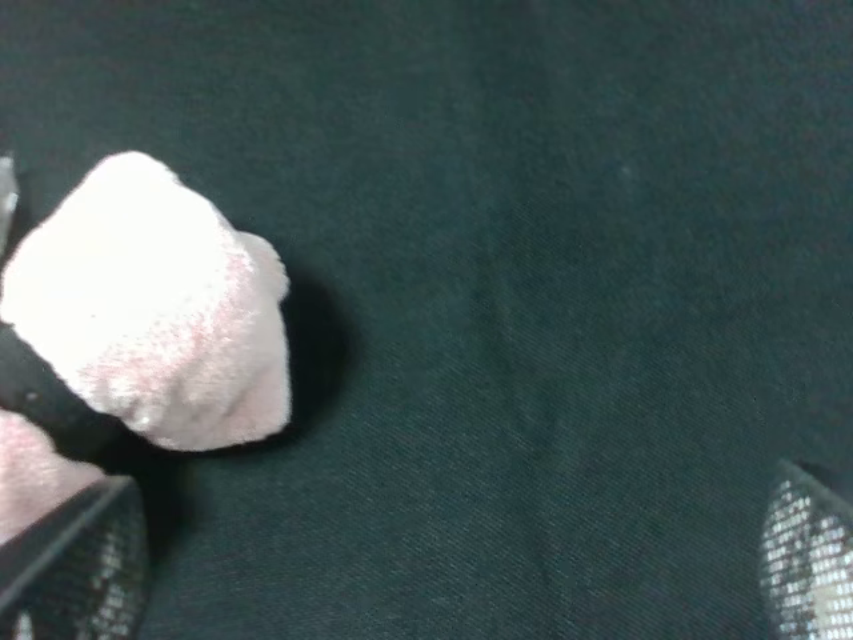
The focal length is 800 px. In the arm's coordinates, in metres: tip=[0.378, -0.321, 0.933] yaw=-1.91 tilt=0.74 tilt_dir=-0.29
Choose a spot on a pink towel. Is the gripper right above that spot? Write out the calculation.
Pink towel: pixel (147, 300)
Going straight down, the gripper lands at: (460, 583)
Offset right in the image ≈ -0.107 m
Offset up in the image ≈ 0.094 m
Image right, in the arm's axes = (cos(yaw), sin(yaw)) = (cos(-1.91), sin(-1.91)) = (-0.333, -0.943)
Image up, in the arm's axes = (-sin(yaw), cos(yaw)) = (0.943, -0.333)
Move = offset right × image right + offset up × image up = -0.107 × (-0.333, -0.943) + 0.094 × (0.943, -0.333) = (0.124, 0.070) m
New position = tip + move = (0.378, -0.321) + (0.124, 0.070) = (0.502, -0.251) m
Length of the move = √(0.124² + 0.070²) = 0.142 m
Lined up (within 0.02 m)? 0.142 ≥ 0.02, so no
